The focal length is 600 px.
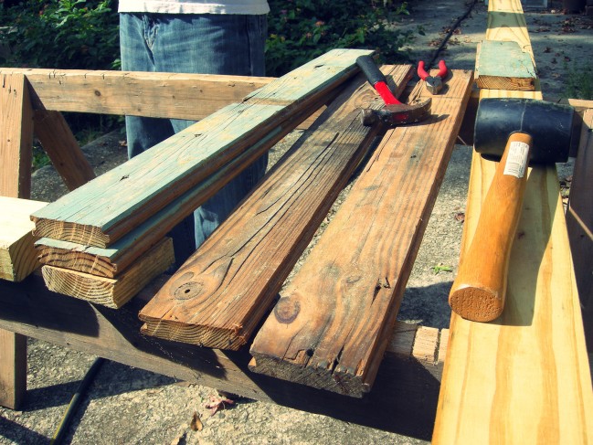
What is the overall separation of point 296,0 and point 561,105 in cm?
578

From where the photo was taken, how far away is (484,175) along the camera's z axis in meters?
1.67

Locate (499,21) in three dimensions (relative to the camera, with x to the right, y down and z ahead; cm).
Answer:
(113, -112, 337)

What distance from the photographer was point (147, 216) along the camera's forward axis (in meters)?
1.30

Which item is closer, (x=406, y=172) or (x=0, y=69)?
(x=406, y=172)

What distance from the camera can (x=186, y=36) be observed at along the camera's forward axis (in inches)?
94.0

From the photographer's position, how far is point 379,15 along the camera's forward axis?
8.14m

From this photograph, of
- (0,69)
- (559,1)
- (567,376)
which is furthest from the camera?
(559,1)

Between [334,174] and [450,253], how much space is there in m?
2.38

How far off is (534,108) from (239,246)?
1.03 meters

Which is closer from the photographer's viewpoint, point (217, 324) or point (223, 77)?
point (217, 324)

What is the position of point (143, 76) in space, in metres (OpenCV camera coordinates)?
(-0.60, -0.58, 2.38)

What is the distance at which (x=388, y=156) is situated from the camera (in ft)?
5.61

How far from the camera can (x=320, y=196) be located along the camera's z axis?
1.50m

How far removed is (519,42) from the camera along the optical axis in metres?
2.93

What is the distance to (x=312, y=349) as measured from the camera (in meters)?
0.98

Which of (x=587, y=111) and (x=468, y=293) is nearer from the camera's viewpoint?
(x=468, y=293)

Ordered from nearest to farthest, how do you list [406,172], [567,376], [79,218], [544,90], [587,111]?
[567,376] < [79,218] < [406,172] < [587,111] < [544,90]

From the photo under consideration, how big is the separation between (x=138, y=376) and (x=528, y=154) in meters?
2.12

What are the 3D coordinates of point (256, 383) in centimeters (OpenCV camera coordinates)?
(-8, 32, 120)

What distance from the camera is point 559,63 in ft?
25.0

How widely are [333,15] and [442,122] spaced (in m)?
5.83

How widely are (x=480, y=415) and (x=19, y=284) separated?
3.49 ft
